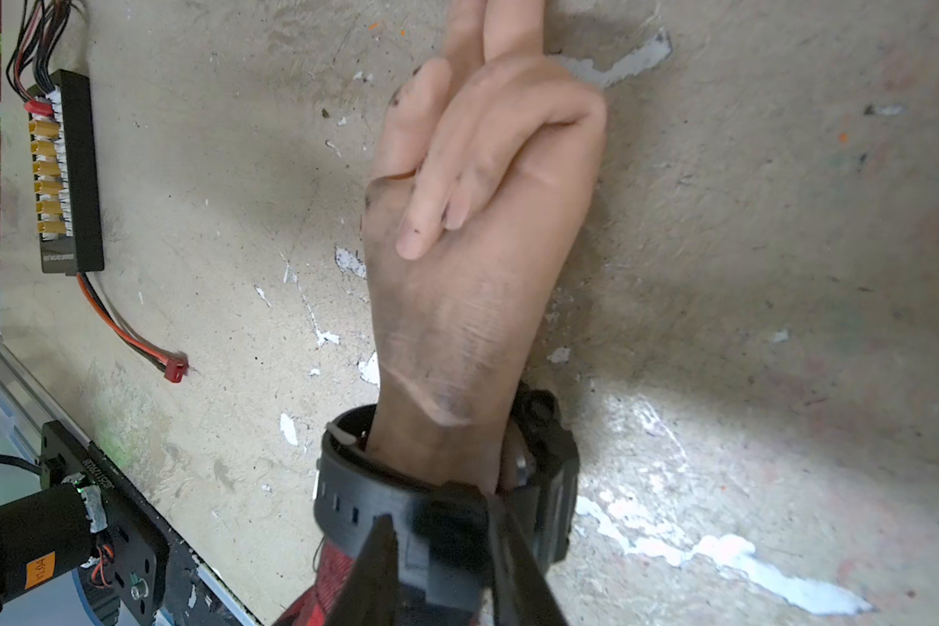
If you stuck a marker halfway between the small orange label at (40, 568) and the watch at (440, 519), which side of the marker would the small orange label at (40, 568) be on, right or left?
Left
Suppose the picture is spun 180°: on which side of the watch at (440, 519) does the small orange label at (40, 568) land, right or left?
Right
